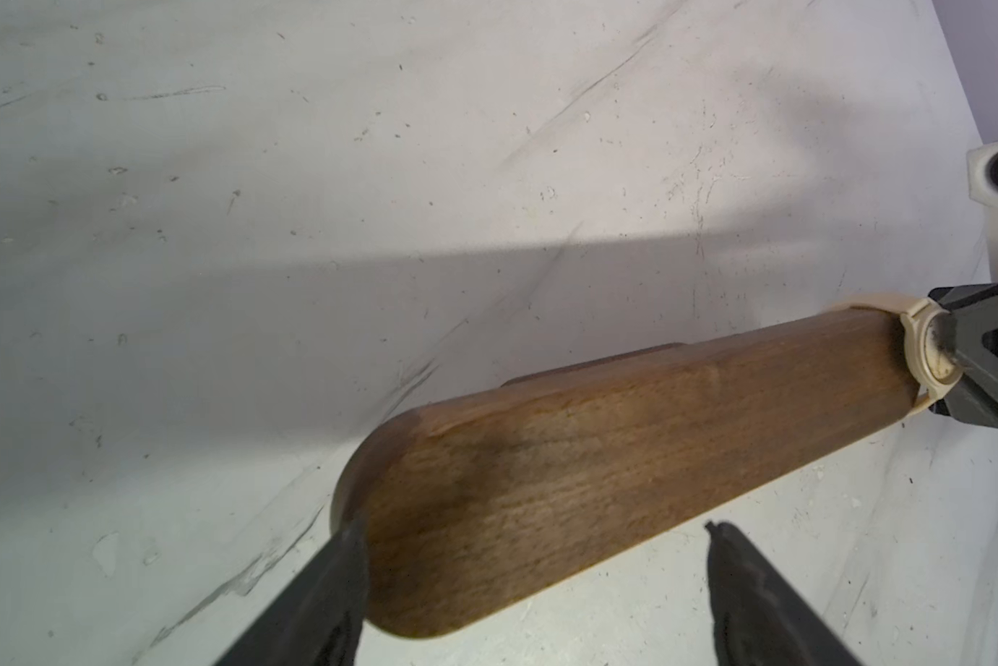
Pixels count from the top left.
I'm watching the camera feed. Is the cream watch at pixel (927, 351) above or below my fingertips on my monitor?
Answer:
above
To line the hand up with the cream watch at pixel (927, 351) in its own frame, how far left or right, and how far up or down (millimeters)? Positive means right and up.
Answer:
164, -33
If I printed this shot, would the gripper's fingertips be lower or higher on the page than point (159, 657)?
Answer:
higher
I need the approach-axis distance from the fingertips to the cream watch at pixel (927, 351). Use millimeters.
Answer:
109
